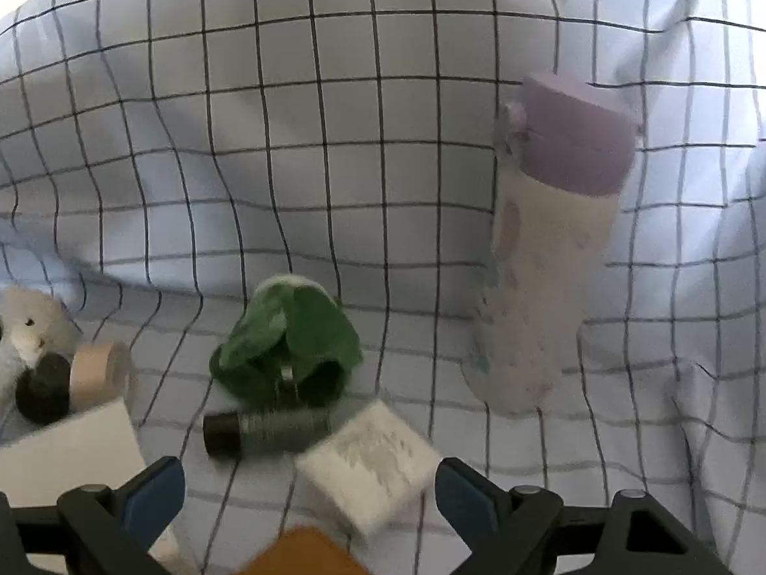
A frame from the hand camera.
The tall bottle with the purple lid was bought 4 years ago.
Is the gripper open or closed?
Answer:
The gripper is open.
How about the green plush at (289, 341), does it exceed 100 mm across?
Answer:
no
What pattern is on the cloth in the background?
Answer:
A grid of dark lines
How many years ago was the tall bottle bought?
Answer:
4 years ago
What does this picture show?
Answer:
A gripper is in front of several small items on a checked cloth, including a pale bottle with a purple lid, a green leafy-looking object, a dark tube, a white block-like item and part of a plush toy.
